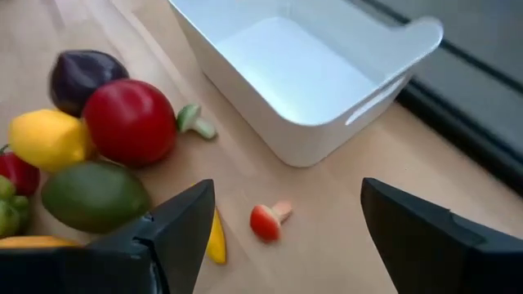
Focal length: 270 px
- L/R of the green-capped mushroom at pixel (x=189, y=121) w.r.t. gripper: left
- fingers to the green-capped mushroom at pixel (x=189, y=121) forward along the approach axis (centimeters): 12.9
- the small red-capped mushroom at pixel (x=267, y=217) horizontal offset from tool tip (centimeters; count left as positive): 0.6
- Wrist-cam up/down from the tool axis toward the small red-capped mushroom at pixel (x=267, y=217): down
